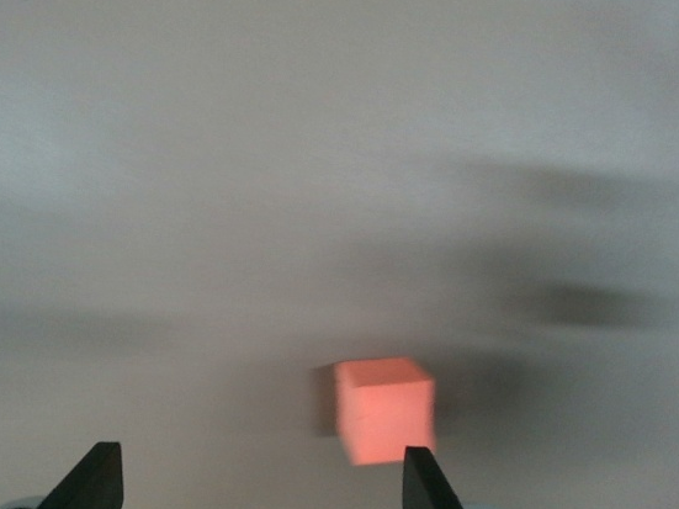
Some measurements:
**With respect to the gripper, is the orange block located on the left or on the right?
(1) right
(2) left**
(1)

**Determine if the end effector, advanced 8 cm along its pointing direction, would still be short of the orange block.
(1) Yes
(2) No**
(1)

